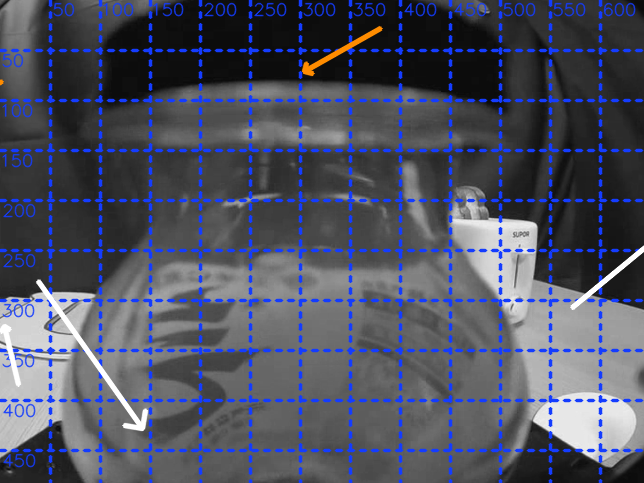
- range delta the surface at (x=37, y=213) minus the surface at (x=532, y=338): 0.085 metres.
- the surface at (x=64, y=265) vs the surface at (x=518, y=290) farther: The surface at (x=64, y=265).
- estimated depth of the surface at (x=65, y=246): 0.464 metres.
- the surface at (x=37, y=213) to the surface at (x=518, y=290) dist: 0.891 metres.
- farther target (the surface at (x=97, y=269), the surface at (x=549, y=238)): The surface at (x=549, y=238).
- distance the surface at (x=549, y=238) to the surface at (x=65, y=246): 1.236 metres.
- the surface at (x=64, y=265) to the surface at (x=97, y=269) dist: 0.084 metres.
